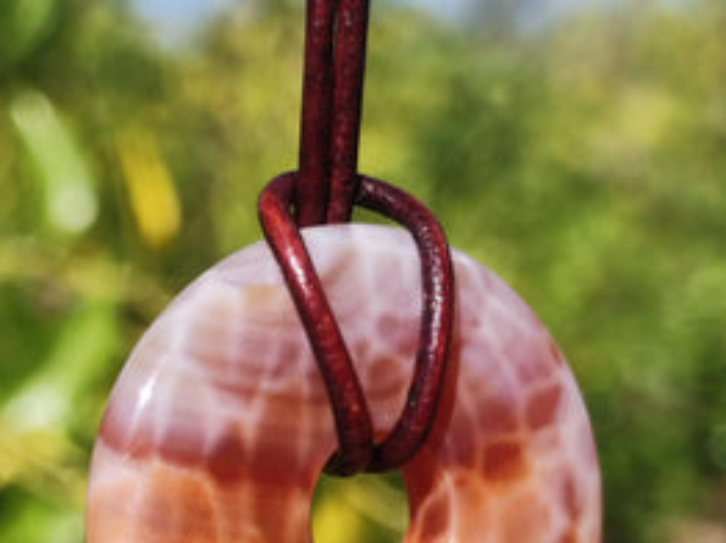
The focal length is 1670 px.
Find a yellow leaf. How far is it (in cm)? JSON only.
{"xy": [151, 189], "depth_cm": 36.6}
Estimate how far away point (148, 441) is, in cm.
23.4
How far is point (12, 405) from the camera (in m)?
0.324
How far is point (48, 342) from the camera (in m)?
0.331
